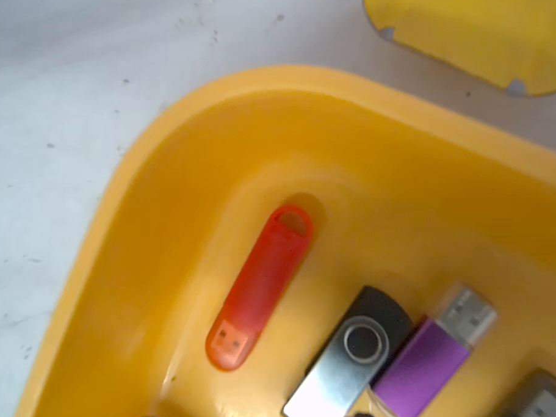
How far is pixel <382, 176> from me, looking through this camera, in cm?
About 14.5 cm
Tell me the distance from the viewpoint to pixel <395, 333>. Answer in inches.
About 5.5 in
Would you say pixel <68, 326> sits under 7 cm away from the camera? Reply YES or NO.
NO
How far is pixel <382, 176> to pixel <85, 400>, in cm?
About 12.3 cm
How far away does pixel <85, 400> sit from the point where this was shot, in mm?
About 134 mm
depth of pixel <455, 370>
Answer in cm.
About 13.6 cm
